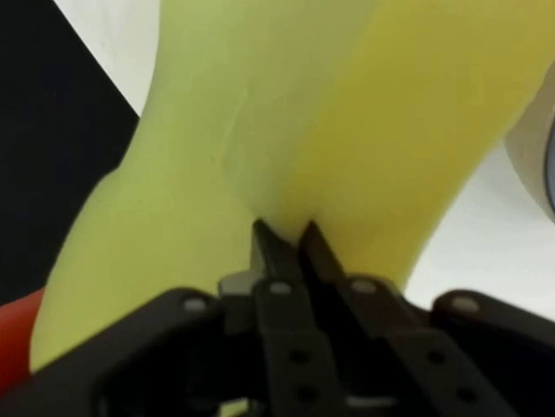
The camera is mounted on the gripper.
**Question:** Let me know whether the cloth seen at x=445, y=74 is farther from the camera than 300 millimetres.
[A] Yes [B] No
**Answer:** B

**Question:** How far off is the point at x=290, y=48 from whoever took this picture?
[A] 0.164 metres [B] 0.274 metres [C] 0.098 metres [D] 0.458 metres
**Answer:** A

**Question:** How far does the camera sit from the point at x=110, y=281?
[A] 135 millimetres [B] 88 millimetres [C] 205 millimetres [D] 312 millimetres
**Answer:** C

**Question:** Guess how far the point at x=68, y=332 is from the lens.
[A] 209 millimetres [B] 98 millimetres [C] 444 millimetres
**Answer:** A

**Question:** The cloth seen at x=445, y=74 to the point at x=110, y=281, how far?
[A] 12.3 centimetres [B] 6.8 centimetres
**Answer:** A

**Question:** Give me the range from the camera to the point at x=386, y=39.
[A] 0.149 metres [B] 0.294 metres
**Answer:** A

